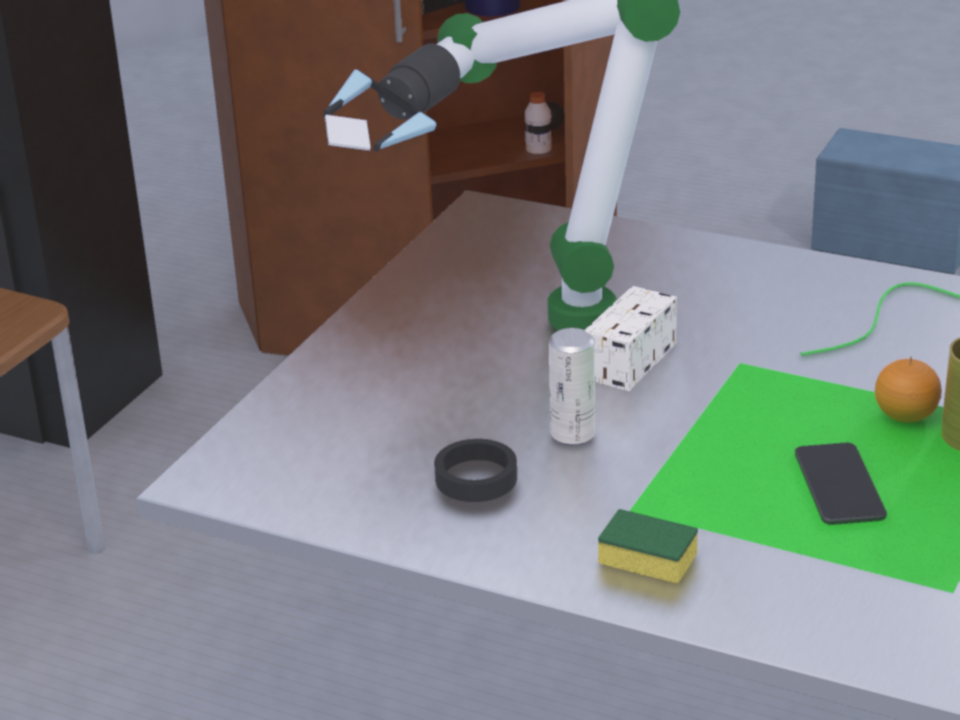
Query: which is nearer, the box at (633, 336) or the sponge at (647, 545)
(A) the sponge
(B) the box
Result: A
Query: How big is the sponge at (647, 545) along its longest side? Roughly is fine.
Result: 0.1 m
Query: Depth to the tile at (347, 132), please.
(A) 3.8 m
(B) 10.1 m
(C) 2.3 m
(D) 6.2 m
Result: C
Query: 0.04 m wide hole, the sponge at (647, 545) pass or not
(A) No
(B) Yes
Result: A
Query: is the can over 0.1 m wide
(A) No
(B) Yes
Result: A
